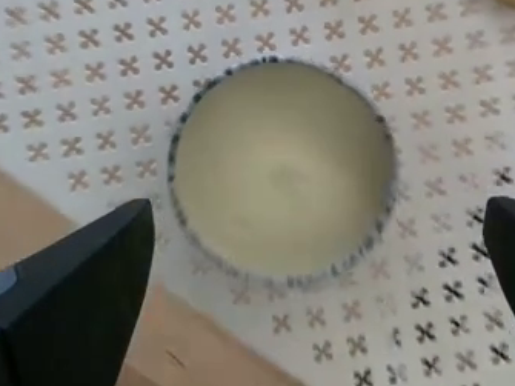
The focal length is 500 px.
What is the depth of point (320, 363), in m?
0.161
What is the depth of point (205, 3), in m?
0.164
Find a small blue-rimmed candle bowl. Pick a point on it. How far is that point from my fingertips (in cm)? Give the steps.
Where the fingertips would meet: at (333, 227), depth ≈ 10.9 cm
Small blue-rimmed candle bowl: at (283, 176), depth ≈ 13.5 cm
Forward = object depth - fingertip depth = 13.5 - 10.9 = 2.6 cm
Right of the fingertips ≈ -1.1 cm
Down from the fingertips ≈ -0.9 cm
Distance = sqrt(forward^2 + right^2 + down^2) = sqrt(2.6^2 + (-1.1)^2 + (-0.9)^2) = 3.0 cm
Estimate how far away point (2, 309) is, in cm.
6.1
